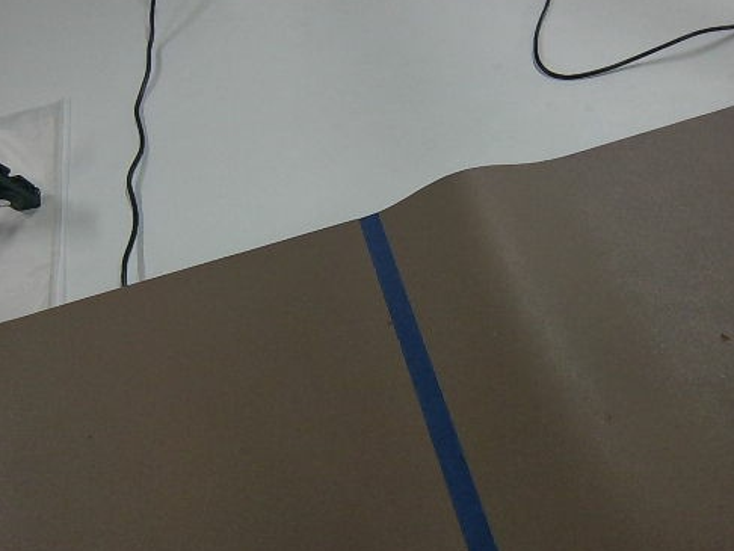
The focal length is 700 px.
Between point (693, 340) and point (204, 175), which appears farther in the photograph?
point (204, 175)

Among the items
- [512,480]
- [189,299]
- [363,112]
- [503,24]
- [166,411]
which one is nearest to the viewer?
[512,480]

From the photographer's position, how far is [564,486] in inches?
10.16

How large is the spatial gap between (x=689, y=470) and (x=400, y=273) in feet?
0.472

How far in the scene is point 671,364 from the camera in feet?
0.916

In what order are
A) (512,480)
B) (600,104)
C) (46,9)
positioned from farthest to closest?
(46,9)
(600,104)
(512,480)

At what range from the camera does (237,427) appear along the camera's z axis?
0.966 ft

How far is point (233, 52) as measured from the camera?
2.035 ft

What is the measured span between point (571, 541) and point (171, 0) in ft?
2.029

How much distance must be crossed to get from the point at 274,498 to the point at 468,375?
92 millimetres

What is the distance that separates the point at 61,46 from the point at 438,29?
352 mm

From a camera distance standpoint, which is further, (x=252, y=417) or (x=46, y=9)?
(x=46, y=9)

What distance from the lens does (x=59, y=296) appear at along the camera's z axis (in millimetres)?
489

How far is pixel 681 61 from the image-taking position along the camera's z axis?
1.751 ft

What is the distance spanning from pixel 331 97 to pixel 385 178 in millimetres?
103

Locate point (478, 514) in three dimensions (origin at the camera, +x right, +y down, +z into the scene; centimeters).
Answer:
(4.1, 8.8, 25.8)

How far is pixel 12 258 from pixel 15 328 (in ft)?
0.650

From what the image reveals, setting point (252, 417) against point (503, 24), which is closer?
point (252, 417)

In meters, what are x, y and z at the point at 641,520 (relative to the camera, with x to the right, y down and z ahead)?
(0.098, 0.087, 0.247)

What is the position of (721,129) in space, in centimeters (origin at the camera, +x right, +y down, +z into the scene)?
(17.6, -7.3, 34.5)

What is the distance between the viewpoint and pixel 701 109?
0.502m

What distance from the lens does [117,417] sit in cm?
30.7

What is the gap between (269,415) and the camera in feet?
0.969
